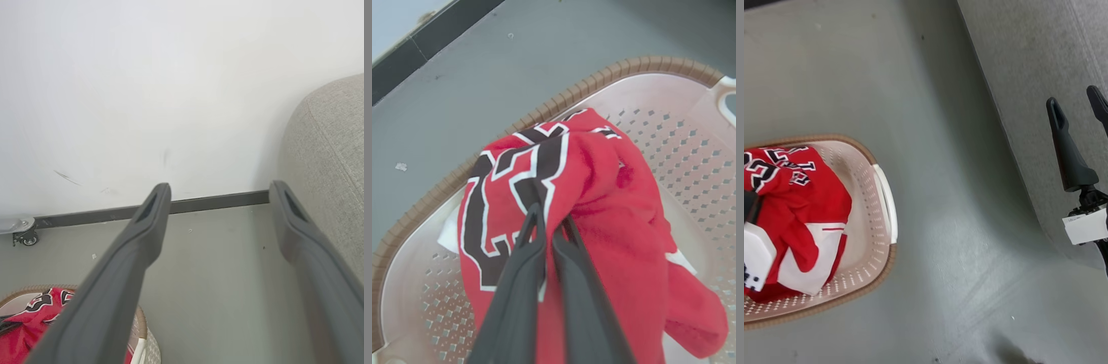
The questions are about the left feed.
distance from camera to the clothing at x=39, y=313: 0.350 metres
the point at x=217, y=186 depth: 0.594 metres
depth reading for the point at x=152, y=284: 0.542 metres
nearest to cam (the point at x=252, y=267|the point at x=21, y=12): the point at x=21, y=12
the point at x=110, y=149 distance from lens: 0.550 metres
